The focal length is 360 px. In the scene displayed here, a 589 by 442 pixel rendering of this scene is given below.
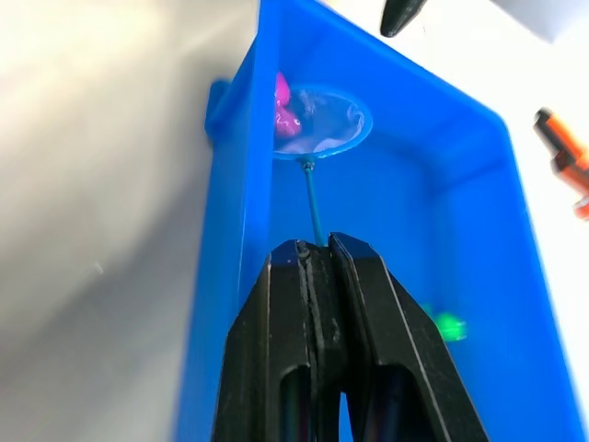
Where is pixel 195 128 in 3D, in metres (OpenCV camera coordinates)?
(-0.058, -0.052, 0.210)

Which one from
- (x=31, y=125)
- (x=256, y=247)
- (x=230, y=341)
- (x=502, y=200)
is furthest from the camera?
(x=502, y=200)

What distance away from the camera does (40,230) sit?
0.150 metres

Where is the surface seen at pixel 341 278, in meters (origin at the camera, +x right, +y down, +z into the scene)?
(0.009, 0.012, 0.071)

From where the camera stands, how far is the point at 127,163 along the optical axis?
180mm

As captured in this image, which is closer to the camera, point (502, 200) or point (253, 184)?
point (253, 184)

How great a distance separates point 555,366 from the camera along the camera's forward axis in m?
0.200

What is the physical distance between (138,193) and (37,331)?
0.236ft

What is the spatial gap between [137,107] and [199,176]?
0.164 feet

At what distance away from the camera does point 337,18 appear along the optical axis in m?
0.190

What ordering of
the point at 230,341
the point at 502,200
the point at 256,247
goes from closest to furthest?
the point at 230,341
the point at 256,247
the point at 502,200

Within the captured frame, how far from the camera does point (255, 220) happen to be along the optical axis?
0.123m

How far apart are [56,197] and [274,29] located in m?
0.124

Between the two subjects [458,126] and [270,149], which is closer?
[270,149]

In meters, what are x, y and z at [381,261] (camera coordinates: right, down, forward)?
(0.017, 0.009, 0.071)

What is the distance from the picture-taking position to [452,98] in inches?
9.27

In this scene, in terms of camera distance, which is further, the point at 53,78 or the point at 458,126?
the point at 458,126

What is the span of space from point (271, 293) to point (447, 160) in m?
0.255

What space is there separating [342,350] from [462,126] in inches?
9.58

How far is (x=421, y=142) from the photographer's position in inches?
10.84

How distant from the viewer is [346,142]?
18.5 centimetres

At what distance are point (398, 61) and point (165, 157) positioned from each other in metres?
0.146

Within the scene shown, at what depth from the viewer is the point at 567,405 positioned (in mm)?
192
